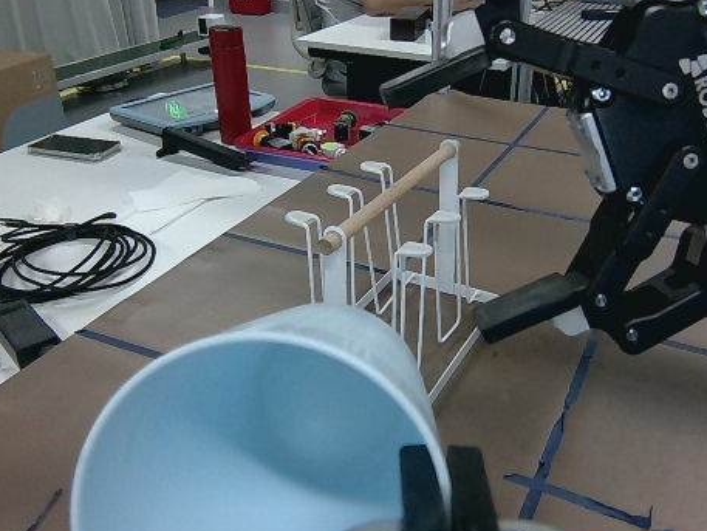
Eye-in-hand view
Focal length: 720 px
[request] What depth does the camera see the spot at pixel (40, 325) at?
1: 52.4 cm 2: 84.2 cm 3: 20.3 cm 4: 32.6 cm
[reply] 2
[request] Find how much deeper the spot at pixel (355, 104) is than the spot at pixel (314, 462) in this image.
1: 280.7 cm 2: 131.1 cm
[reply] 2
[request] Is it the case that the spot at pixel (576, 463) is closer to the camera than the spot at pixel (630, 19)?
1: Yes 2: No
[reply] 2
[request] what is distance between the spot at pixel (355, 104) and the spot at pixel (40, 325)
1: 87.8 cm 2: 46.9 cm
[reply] 1
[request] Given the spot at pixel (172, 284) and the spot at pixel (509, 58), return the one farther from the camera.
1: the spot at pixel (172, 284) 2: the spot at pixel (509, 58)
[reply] 1
